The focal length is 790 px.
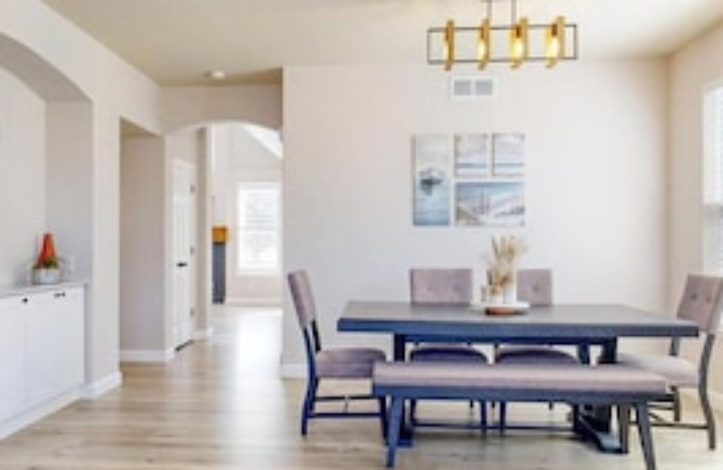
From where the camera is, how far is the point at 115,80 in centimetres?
609

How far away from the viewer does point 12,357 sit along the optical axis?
171 inches

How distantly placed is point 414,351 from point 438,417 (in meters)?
0.50

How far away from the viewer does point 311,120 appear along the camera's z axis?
664 cm

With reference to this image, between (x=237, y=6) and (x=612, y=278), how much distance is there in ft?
12.3

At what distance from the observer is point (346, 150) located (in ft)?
21.9

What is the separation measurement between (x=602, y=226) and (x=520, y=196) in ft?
2.21

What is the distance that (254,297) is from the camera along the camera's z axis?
13976mm

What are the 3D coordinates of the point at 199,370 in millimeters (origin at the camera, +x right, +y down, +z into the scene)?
(-1455, 1206, 6826)

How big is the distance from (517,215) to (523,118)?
0.79 m

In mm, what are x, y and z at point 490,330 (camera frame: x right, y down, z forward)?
(625, 491, 4195)

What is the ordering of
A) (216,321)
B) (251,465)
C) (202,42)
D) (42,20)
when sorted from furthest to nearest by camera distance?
(216,321)
(202,42)
(42,20)
(251,465)

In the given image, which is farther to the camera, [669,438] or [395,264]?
[395,264]

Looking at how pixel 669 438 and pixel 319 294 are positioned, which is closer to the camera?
pixel 669 438

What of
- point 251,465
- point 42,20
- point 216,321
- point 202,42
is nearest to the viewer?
point 251,465

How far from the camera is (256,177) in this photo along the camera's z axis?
1404 cm

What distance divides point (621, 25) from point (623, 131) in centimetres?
125

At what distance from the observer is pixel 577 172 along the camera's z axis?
22.1 feet

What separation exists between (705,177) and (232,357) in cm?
431

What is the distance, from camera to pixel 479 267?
21.9 ft

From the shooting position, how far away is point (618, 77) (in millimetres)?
6749

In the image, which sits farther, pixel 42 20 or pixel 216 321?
pixel 216 321

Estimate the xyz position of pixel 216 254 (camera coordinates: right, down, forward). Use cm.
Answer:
(-264, 34, 1380)
